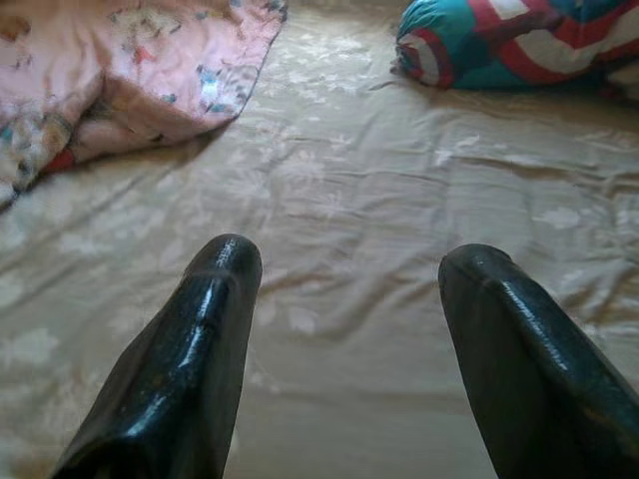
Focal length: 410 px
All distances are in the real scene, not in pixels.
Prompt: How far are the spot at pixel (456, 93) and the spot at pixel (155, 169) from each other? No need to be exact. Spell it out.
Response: sixty-six centimetres

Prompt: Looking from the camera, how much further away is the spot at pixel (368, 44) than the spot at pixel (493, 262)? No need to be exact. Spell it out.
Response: ninety-eight centimetres

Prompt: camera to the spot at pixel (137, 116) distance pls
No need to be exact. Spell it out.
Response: sixty-three centimetres

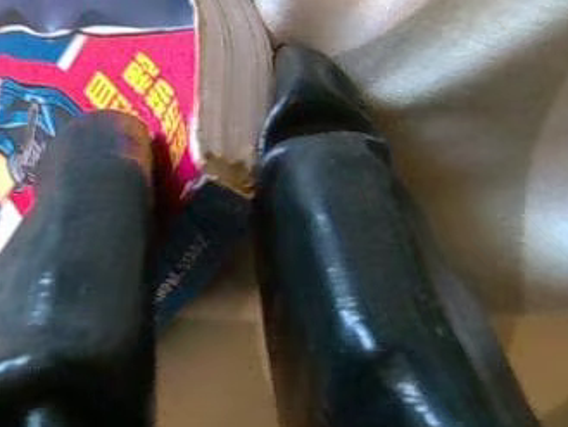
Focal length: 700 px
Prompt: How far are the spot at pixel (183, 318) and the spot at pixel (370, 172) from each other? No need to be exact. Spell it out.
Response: three centimetres

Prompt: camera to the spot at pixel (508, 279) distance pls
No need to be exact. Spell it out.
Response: ten centimetres

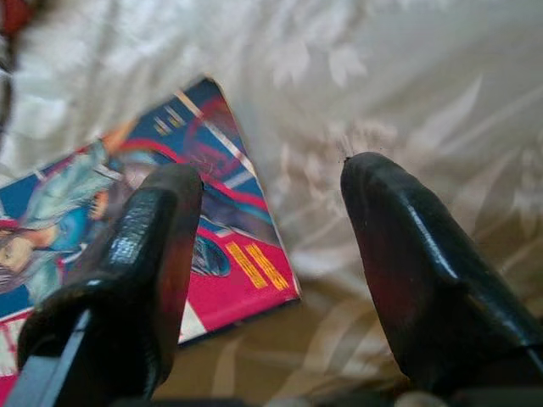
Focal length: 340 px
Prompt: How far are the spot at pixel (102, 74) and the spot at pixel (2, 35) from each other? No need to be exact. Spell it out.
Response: thirteen centimetres

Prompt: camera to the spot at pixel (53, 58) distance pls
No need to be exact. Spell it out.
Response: thirty-three centimetres

